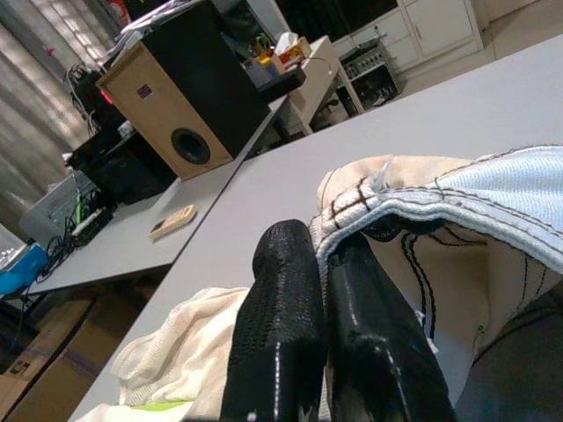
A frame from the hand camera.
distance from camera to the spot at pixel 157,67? Approx. 77.8 cm
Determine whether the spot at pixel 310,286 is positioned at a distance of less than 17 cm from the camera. Yes
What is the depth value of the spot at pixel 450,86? Approx. 56.5 cm
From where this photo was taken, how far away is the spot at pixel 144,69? Approx. 79.3 cm
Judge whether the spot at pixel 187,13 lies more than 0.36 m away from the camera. Yes
